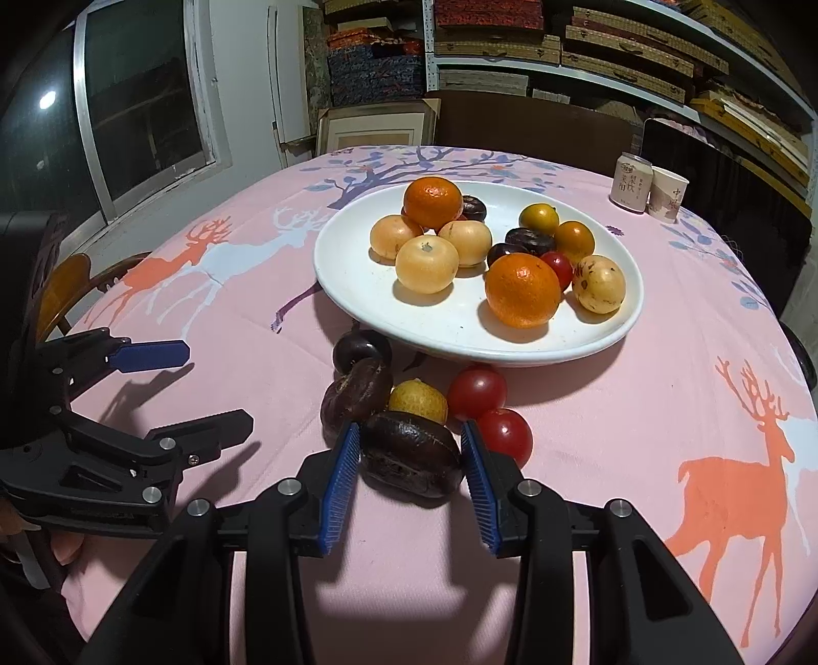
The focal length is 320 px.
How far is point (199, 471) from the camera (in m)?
0.135
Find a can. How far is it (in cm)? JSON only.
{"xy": [634, 172], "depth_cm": 33.0}
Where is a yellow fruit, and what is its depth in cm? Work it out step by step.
Location: (413, 396)
Edge pixels: (392, 391), (447, 406)
Apparent size = √((447 - 392)² + (406 - 391)²) = 57 px
True size ≈ 2.6 cm
Distance = focal length × true size / apparent size = 320 × 2.6 / 57 = 14.6 cm
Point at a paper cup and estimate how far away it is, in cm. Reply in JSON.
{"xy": [663, 206], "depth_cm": 34.3}
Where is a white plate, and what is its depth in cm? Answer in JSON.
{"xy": [453, 322], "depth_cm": 19.7}
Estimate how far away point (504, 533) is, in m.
0.065
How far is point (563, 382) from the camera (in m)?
0.170
